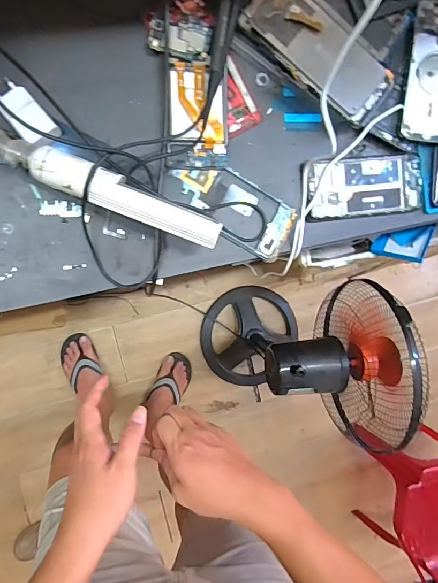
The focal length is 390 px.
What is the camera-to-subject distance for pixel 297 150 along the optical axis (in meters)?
0.48

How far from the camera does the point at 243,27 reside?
44.7 cm

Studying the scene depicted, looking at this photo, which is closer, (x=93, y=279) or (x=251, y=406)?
(x=93, y=279)

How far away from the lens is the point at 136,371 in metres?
1.23

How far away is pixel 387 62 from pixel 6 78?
0.44 metres

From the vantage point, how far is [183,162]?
44.5 centimetres

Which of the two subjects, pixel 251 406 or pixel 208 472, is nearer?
pixel 208 472

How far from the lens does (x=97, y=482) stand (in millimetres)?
374

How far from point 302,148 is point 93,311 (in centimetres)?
88.2

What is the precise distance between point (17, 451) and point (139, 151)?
108.8cm

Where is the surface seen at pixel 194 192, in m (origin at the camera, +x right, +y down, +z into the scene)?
(-0.029, -0.115, 0.456)

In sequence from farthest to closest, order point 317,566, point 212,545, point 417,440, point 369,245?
point 417,440
point 369,245
point 212,545
point 317,566

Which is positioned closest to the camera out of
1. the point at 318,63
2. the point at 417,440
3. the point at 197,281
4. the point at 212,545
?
the point at 318,63

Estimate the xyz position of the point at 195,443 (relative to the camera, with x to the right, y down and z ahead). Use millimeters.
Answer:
(-26, 167, 426)

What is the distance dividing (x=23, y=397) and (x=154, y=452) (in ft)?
2.83

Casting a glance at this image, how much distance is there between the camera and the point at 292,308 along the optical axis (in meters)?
1.30

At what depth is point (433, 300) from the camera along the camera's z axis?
1.46m

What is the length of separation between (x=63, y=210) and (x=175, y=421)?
274 mm

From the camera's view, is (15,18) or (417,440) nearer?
(15,18)

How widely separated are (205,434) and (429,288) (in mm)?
1279

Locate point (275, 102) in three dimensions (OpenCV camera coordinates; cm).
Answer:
(6.7, -22.7, 47.3)

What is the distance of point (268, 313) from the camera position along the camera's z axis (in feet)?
4.22

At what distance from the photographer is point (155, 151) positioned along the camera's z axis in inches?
17.02
